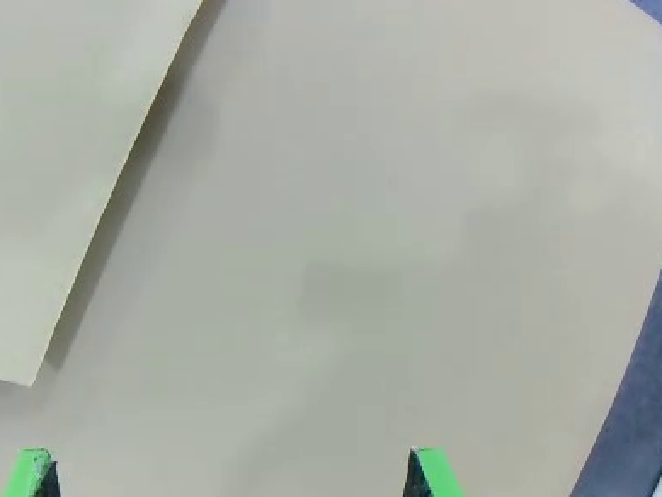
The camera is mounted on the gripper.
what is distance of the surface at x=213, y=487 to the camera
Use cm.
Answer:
approx. 32 centimeters
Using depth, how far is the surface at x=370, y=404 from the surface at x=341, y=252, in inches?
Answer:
approx. 3 inches
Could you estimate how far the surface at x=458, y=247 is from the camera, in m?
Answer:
approx. 0.35 meters
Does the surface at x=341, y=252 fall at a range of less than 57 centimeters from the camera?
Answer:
yes
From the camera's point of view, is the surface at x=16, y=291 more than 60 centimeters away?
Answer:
no
